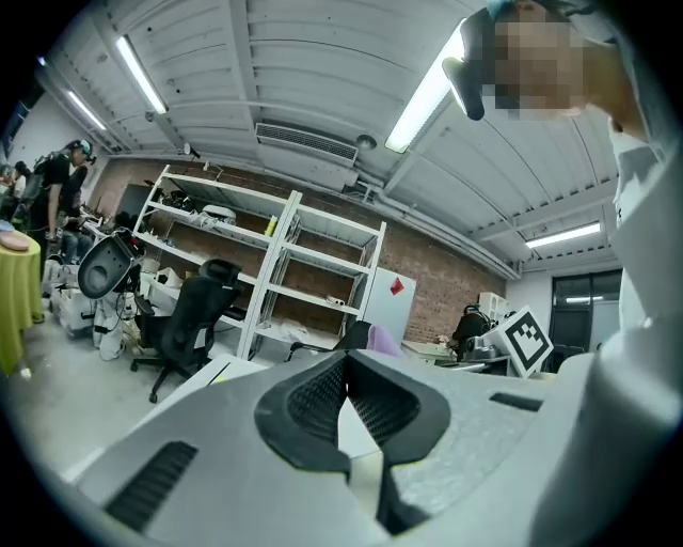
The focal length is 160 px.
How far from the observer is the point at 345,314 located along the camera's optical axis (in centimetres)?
216.6

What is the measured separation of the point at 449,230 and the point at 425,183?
2.773 feet

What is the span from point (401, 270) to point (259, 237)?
6.733 feet

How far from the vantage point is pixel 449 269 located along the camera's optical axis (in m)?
2.698

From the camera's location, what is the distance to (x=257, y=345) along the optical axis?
1815mm

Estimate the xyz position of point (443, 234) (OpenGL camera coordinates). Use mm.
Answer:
(1659, 607, -2404)

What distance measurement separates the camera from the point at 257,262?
205.9 cm

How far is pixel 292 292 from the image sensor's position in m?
1.496

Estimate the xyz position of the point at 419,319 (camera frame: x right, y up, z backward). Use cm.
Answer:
(126.6, -81.5, -247.4)

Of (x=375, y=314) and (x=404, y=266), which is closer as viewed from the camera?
(x=375, y=314)

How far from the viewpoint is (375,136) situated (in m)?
1.535

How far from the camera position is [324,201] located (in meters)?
2.369

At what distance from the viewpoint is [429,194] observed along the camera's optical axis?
86.91 inches

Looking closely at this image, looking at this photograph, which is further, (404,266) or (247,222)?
(404,266)

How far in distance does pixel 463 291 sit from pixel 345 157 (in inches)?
121.61

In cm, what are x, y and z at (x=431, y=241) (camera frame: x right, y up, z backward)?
(158.6, 52.3, -267.8)

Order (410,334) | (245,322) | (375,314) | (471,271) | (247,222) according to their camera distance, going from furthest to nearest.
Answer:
(471,271) → (410,334) → (247,222) → (375,314) → (245,322)

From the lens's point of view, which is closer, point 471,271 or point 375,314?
point 375,314

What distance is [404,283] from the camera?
1759 millimetres

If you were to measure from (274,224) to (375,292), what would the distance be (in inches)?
49.60

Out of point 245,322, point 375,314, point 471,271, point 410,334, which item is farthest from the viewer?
point 471,271

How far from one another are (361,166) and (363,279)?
1641mm

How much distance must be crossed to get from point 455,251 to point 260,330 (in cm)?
340.9
